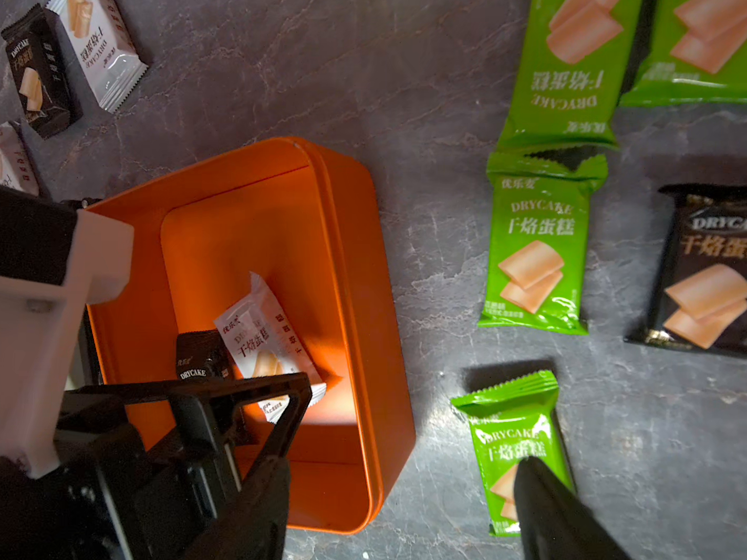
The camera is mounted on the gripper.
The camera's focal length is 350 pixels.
Q1. What's the along-axis gap between the gripper tips and the glossy green cookie packet at pixel (584, 5)? In centimeters, please. A rough figure will do.
A1. 12

Q2. How far am I from the cream packet at pixel (265, 346), measured at the fingertips? In centimeters, please. A rough figure will do.
A2. 16

Q3. Tell me the sideways distance I'd have to cover to line up with the black packet at pixel (735, 228). In centimeters, please. A rough figure will do. Use signs: + is right.
A3. 13

Q4. What vertical offset, in the gripper frame, lies between the black packet at pixel (735, 228) and the gripper's approach axis? In centimeters, please. A rough figure will do. Use signs: + is down.
A4. -4

Q5. For the fingers to point straight at the glossy green cookie packet at pixel (584, 5), how much horizontal and vertical travel is needed? In centimeters, please. A rough figure will do. Count right and down as positive.
A5. [8, -12]

Q6. How far in the gripper's pointing direction does the black packet at pixel (735, 228) lie beyond the fingertips? In centimeters, please. A rough figure will do.
A6. 7

